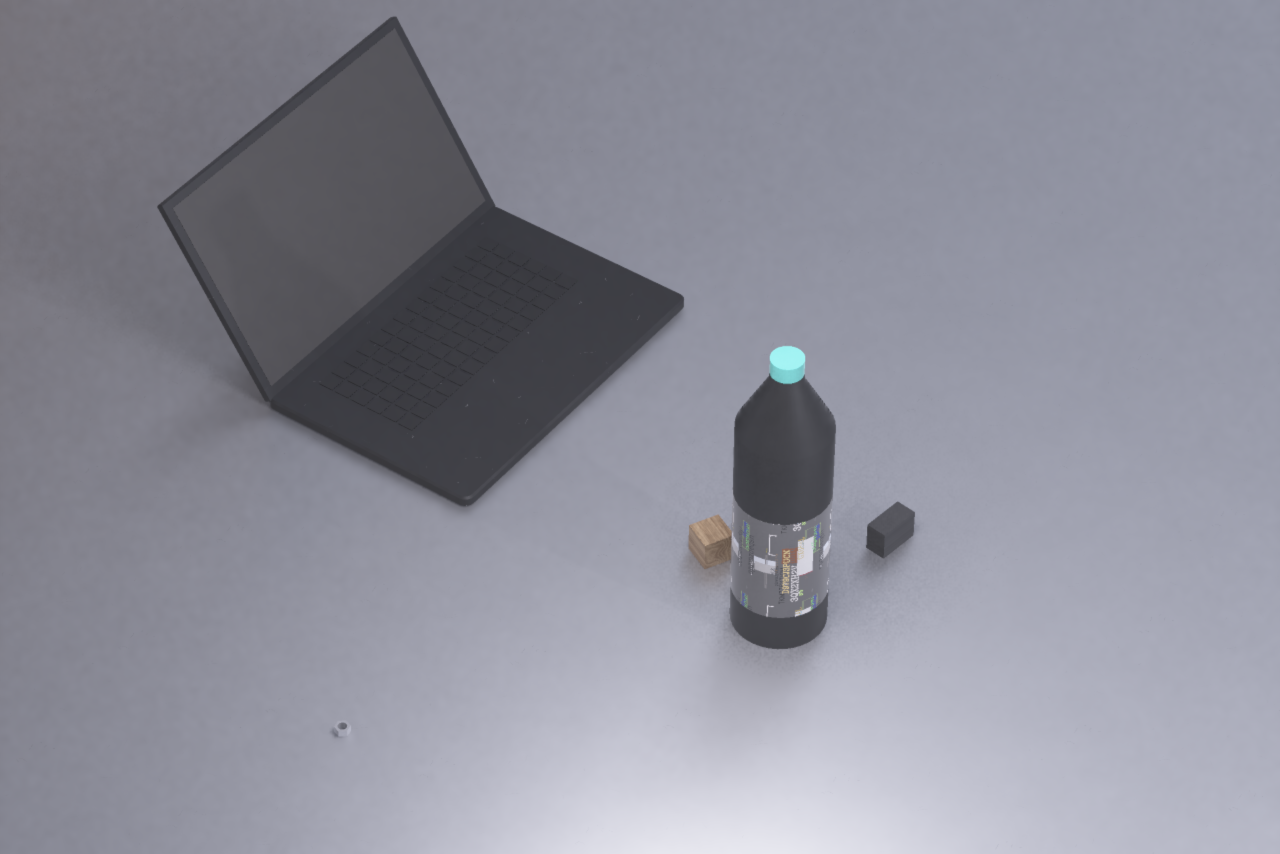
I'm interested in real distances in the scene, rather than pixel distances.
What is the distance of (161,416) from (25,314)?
0.20 metres

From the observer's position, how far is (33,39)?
4.65 meters

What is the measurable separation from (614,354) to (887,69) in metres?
0.53

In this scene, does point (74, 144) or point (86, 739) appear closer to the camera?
point (86, 739)

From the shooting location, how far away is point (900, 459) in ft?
13.74

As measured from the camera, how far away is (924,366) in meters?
4.28

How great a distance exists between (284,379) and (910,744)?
73.0 cm

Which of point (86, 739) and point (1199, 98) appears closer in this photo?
point (86, 739)

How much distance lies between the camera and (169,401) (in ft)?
13.92

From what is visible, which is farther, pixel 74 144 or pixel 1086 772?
pixel 74 144

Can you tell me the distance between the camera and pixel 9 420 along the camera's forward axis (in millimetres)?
4222

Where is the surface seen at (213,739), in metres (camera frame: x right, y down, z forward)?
(-0.373, 0.273, 3.924)

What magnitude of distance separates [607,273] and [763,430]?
0.55 metres

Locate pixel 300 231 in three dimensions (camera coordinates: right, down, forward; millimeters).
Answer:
(-323, -186, 4263)

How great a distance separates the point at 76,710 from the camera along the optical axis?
12.954 feet

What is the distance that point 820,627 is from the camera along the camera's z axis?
401.6 centimetres

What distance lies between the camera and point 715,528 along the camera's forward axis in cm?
407.5
